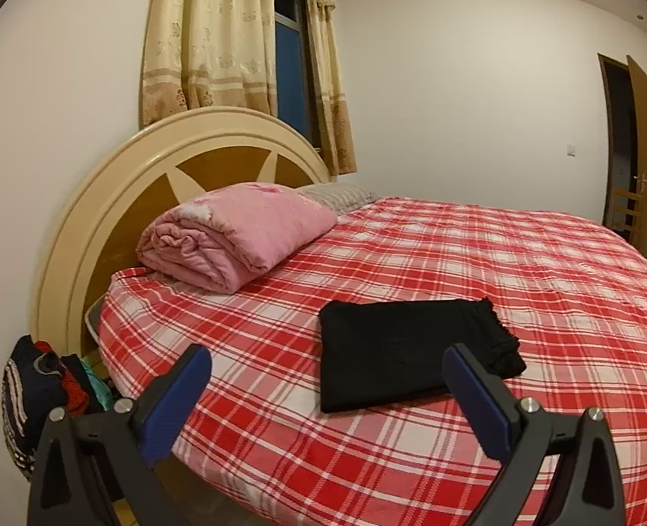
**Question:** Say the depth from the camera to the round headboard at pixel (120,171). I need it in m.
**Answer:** Approximately 0.692 metres.

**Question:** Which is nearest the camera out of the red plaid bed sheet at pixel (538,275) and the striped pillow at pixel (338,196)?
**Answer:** The red plaid bed sheet, it seems.

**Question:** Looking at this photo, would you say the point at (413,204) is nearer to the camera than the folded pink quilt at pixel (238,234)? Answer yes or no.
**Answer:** no

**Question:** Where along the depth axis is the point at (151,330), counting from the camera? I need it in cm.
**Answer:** Depth: 51.2 centimetres.

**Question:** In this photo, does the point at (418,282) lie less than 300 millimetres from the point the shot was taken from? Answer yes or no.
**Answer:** no

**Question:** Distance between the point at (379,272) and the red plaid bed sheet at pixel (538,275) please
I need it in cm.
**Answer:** Estimated: 45.8 centimetres.

